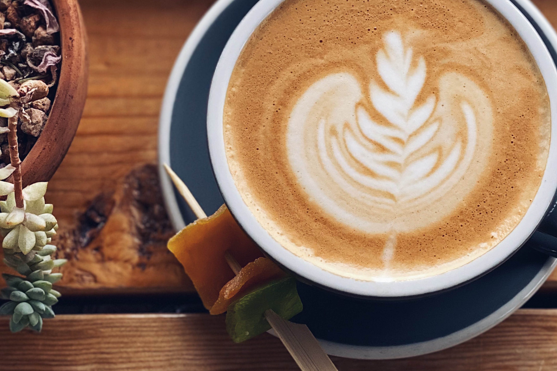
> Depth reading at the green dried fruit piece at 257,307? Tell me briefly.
Its depth is about 27.7 cm.
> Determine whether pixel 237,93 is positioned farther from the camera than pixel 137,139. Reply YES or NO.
NO
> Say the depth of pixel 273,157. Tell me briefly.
Estimated at 27.0 cm.
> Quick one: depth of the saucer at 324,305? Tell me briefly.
It's 29.2 cm away.
